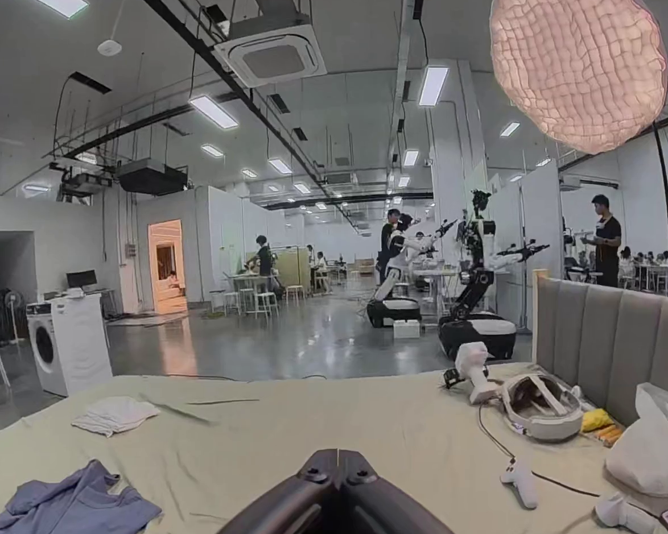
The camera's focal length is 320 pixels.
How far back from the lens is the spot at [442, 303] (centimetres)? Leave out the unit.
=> 430.1
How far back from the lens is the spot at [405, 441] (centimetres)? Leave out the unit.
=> 71.1
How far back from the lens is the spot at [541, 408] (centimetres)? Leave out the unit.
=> 72.3
